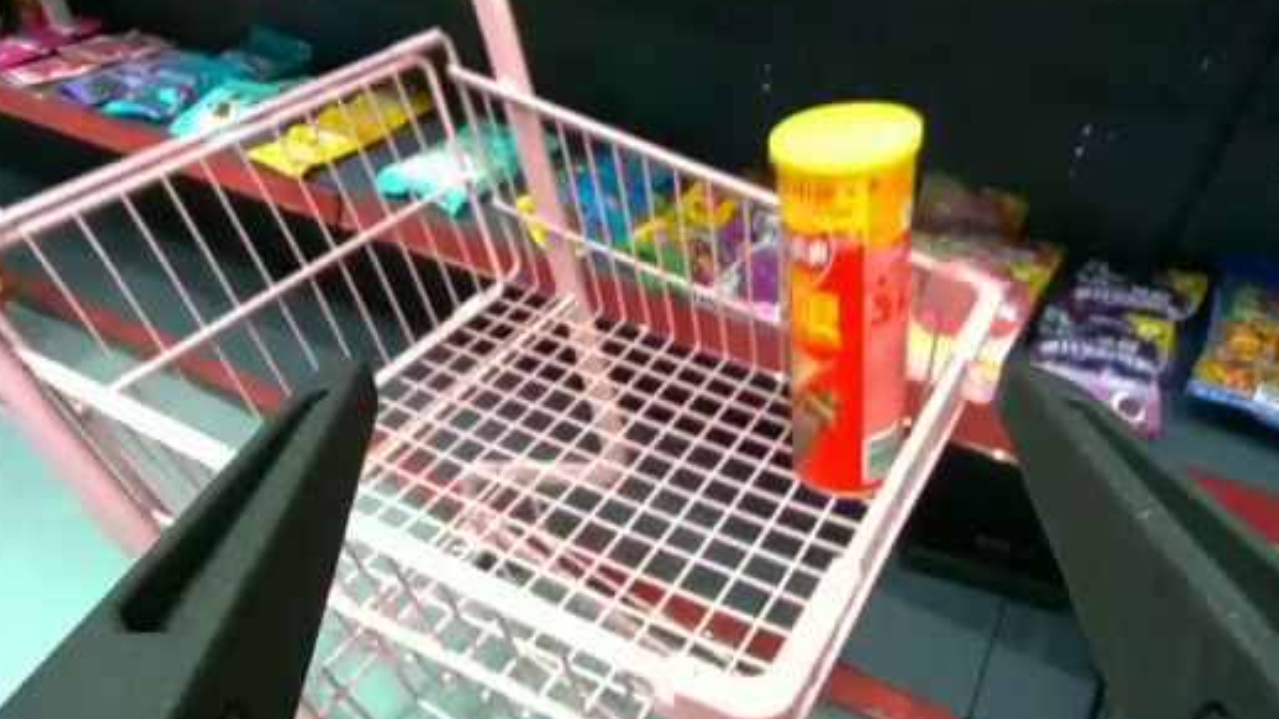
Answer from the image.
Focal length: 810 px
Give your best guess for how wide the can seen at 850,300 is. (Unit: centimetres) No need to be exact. Roughly 6 centimetres.
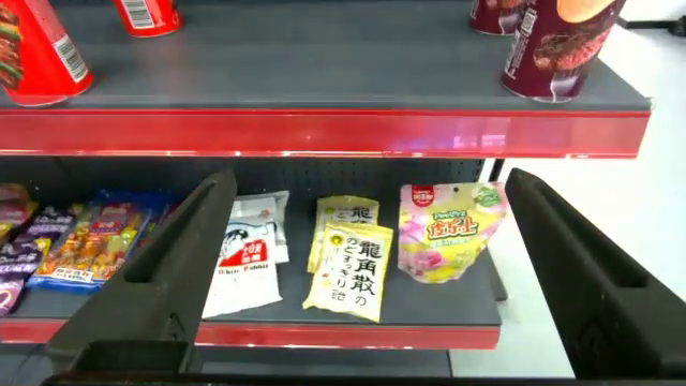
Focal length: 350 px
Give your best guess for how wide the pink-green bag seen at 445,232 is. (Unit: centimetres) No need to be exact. Roughly 16 centimetres.
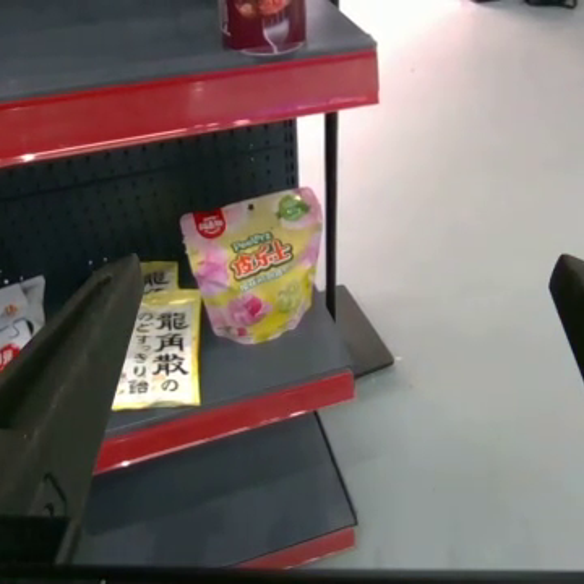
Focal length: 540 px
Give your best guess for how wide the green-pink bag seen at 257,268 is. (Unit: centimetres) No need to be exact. Roughly 16 centimetres.
